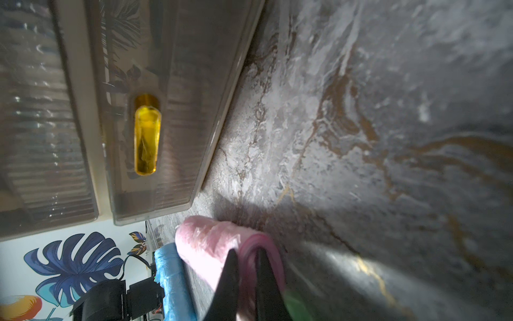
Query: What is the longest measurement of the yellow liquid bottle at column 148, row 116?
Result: 0.051 m
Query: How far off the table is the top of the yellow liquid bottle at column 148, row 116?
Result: 0.061 m
